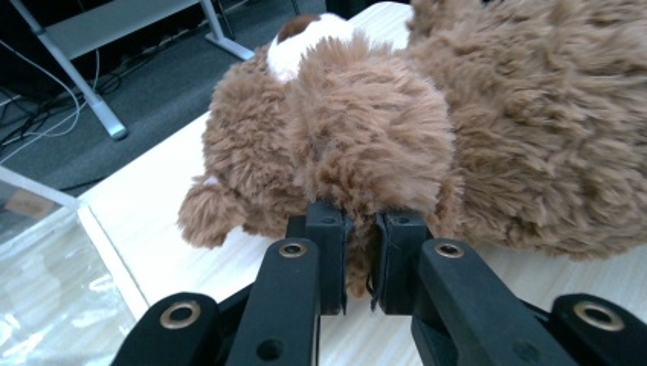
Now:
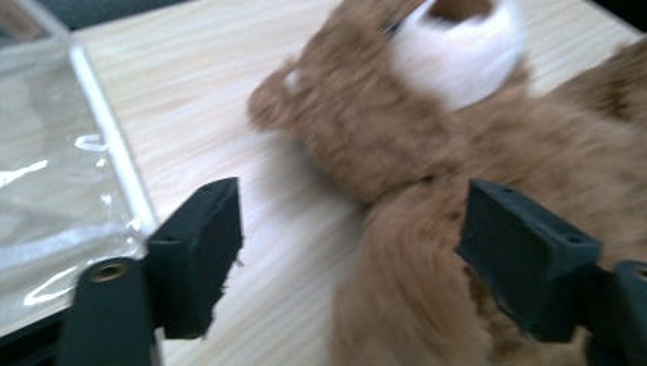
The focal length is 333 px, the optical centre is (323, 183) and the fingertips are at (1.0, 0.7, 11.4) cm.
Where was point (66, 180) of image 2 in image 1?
[87, 323]
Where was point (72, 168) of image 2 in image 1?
[90, 311]
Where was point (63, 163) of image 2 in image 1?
[81, 310]
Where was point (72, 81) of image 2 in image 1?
[82, 236]
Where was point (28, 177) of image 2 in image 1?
[55, 331]
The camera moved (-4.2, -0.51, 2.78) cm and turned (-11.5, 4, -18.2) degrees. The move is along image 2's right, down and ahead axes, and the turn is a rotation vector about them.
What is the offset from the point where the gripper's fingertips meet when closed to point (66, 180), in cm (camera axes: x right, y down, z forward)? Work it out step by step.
In image 1: (87, 323)
Lens distortion: small
Without the rotation = (87, 323) rotated by (11.5, -4, 18.2) degrees = (38, 173)
Parallax in x = 38 - 66 = -28 px
Pixels from centre = 38 - 323 = -285 px
Depth = (focal length * move right - pixels from centre * move ahead) / parallax = (333 * (-4.2) - (-285) * 2.78) / (-28) = (-1398.6 - (-792.3)) / (-28) = -606.3 / (-28) = 21.7 cm
Right of the camera ~ -17.0 cm
Down from the camera ~ -0.2 cm
From the fingertips = (right, down, depth) - fingertips = (-17.0, -0.2, 21.7) - (1.0, 0.7, 11.4) = (-18.0, -0.9, 10.3) cm
Between the fingers? no
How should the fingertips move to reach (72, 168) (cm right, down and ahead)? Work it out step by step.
In image 1: (90, 311)
Lens distortion: small
Without the rotation = (90, 311) rotated by (11.5, -4, 18.2) degrees = (44, 162)
Parallax in x = 44 - 72 = -28 px
Pixels from centre = 44 - 323 = -279 px
Depth = (focal length * move right - pixels from centre * move ahead) / parallax = (333 * (-4.2) - (-279) * 2.78) / (-28) = (-1398.6 - (-775.62)) / (-28) = -622.98 / (-28) = 22.2 cm
Right of the camera ~ -16.9 cm
Down from the camera ~ -1.0 cm
From the fingertips = (right, down, depth) - fingertips = (-16.9, -1.0, 22.2) - (1.0, 0.7, 11.4) = (-17.9, -1.7, 10.8) cm
Between the fingers? no
